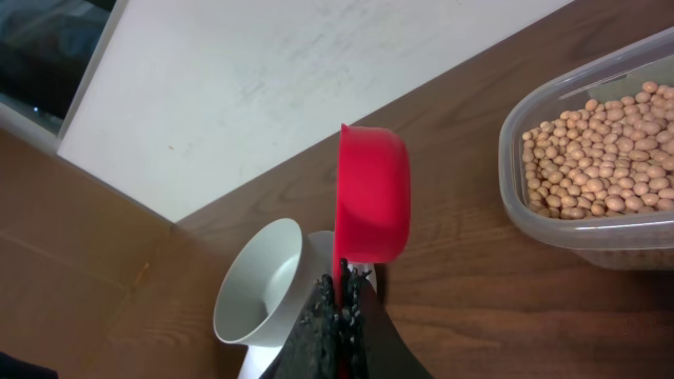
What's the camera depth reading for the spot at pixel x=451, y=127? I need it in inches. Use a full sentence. The spot at pixel x=451, y=127 appears at a camera distance of 15 inches.
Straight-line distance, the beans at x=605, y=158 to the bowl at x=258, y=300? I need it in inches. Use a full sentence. The distance of the beans at x=605, y=158 from the bowl at x=258, y=300 is about 12 inches.
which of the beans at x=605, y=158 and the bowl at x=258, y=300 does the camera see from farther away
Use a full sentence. Measured from the camera, the farther of the beans at x=605, y=158 and the bowl at x=258, y=300 is the bowl.
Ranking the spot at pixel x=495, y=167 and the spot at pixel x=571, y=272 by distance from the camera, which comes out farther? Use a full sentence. Between the spot at pixel x=495, y=167 and the spot at pixel x=571, y=272, the object deeper in the scene is the spot at pixel x=495, y=167.
